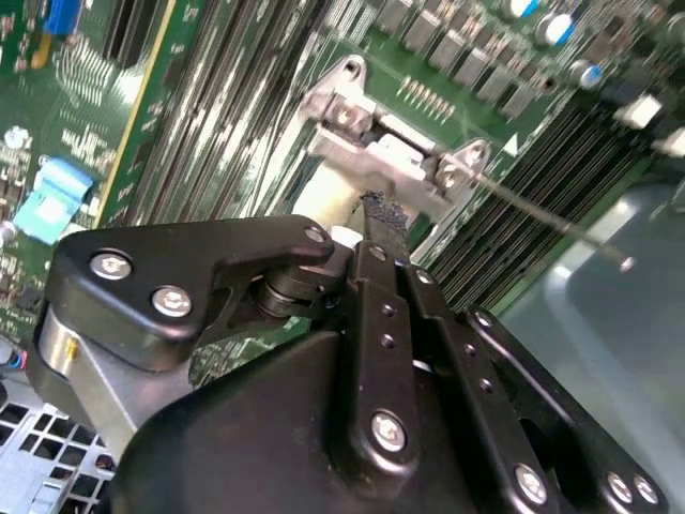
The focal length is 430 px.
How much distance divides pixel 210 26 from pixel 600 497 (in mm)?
157

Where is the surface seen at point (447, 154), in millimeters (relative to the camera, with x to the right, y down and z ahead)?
(39, -37, 156)

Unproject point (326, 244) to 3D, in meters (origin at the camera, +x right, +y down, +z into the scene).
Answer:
(-0.004, -0.003, 0.115)

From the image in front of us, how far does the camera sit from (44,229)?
166mm

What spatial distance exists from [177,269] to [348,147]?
90mm

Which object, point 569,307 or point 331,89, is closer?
point 331,89

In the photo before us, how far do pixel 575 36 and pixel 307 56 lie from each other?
88 millimetres

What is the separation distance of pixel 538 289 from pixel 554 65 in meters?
0.094

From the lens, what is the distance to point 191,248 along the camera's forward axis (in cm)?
8.4

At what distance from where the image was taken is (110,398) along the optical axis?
0.211 feet

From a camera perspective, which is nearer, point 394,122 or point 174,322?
point 174,322

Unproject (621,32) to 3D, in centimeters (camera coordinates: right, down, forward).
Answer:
(9.2, -7.3, 13.8)

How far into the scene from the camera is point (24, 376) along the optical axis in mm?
241

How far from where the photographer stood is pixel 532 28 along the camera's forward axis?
13.6 centimetres

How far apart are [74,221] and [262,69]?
0.101 m

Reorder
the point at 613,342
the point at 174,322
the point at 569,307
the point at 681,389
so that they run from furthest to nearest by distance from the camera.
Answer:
the point at 569,307 > the point at 613,342 > the point at 681,389 > the point at 174,322

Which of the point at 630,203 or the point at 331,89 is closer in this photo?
the point at 331,89

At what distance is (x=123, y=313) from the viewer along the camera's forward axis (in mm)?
64

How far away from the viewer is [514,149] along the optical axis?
0.159 metres

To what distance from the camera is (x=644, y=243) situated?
15.9 centimetres

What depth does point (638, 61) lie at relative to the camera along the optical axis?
0.467 ft

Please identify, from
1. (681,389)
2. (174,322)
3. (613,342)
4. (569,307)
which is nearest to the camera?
(174,322)
